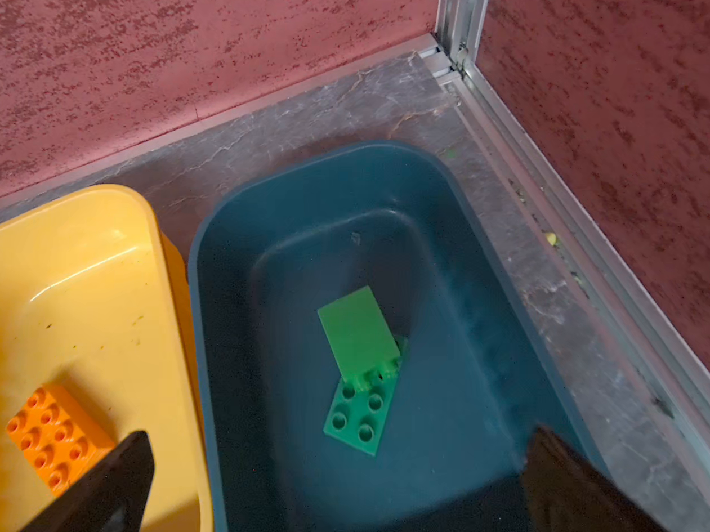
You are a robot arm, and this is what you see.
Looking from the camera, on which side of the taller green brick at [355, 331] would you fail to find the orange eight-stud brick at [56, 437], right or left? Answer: right
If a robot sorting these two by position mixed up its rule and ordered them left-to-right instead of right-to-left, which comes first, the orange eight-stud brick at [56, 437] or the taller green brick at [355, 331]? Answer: the orange eight-stud brick
